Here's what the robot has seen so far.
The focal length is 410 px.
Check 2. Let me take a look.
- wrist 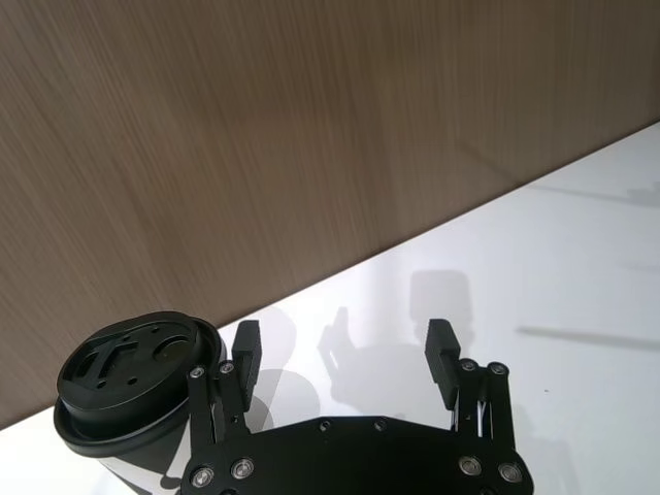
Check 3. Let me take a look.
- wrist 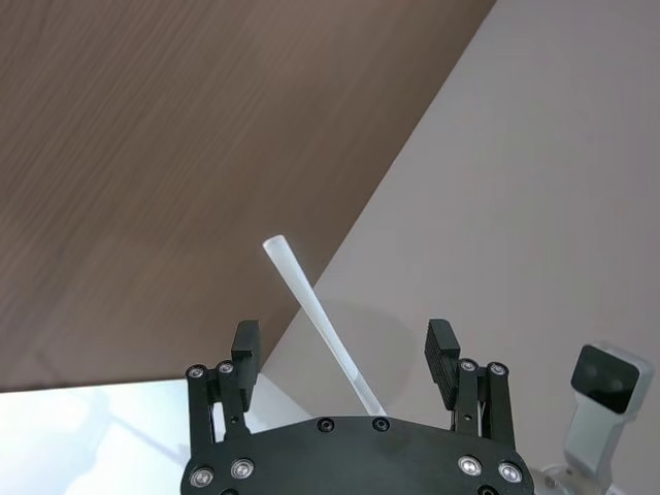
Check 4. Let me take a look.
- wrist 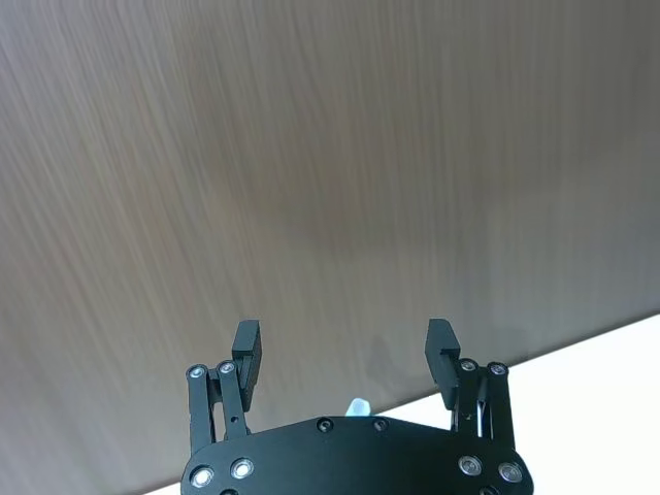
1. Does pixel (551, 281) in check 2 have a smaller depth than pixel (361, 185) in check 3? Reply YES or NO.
YES
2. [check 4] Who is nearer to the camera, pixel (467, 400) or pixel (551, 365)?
pixel (467, 400)
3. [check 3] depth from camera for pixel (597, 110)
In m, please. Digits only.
0.575
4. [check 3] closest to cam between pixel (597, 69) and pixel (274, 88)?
pixel (274, 88)
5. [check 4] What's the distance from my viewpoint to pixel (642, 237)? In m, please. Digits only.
0.395
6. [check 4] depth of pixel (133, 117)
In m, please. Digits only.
0.264
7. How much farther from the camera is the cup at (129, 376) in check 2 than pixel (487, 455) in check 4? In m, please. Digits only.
0.082
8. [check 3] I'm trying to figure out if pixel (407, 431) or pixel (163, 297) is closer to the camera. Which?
pixel (407, 431)
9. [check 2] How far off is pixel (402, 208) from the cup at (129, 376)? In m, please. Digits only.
0.320
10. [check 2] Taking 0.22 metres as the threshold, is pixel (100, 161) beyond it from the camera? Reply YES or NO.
YES
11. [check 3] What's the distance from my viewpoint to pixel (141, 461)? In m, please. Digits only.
0.406
